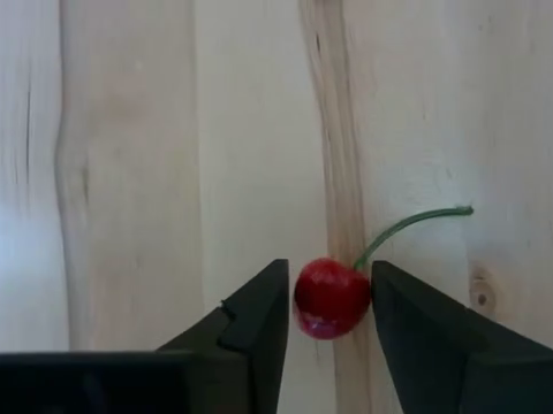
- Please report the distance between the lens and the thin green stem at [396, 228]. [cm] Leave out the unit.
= 10.7
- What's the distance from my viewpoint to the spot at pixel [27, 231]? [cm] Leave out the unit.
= 13.3
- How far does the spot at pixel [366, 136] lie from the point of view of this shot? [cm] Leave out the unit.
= 11.1
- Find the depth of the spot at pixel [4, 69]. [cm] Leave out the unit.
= 14.0
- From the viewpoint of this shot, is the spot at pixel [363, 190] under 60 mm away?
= no
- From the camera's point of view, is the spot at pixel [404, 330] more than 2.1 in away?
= yes
